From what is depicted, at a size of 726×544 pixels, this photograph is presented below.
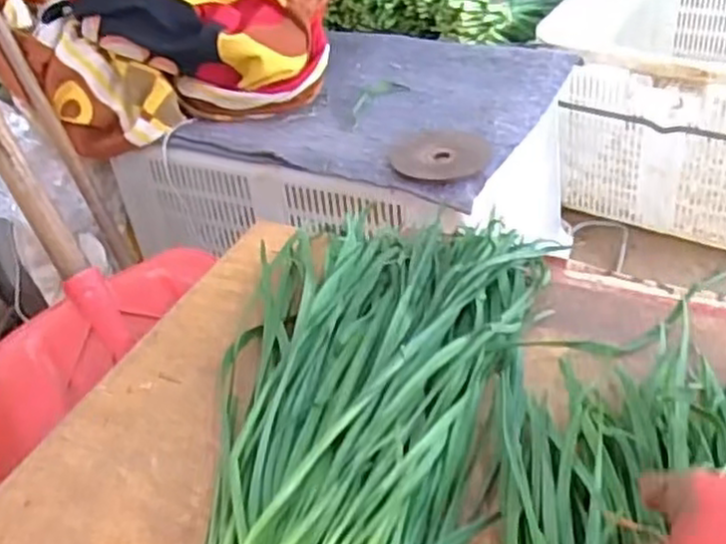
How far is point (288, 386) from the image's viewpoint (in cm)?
58.2

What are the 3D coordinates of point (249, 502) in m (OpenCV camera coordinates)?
(-0.074, 0.151, 0.495)

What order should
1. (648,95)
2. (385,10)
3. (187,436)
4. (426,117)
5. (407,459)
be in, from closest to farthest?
(407,459), (187,436), (426,117), (648,95), (385,10)

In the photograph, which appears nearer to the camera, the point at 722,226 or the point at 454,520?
the point at 454,520

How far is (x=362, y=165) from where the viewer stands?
0.94 metres

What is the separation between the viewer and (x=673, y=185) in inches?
48.49

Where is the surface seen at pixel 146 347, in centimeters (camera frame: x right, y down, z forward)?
(-20.6, 7.2, 72.2)

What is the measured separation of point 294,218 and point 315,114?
0.508 ft

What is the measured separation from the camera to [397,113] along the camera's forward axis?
1051 millimetres

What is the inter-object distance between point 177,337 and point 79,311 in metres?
0.17

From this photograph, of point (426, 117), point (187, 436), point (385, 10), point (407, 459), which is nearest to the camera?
point (407, 459)

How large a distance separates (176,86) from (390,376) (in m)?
0.69

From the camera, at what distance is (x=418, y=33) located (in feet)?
4.19

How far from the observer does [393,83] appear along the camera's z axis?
1.11 metres

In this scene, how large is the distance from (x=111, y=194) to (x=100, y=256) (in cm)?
10.1

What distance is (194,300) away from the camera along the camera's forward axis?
0.76 meters

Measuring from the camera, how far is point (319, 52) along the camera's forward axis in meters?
1.07

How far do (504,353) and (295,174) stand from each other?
441 mm

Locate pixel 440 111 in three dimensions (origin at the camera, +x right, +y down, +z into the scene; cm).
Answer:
(10.9, -22.6, 104.4)

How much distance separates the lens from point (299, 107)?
1.08 metres

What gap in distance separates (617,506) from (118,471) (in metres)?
0.38

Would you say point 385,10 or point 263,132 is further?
point 385,10

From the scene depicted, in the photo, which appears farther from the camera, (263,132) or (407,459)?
(263,132)
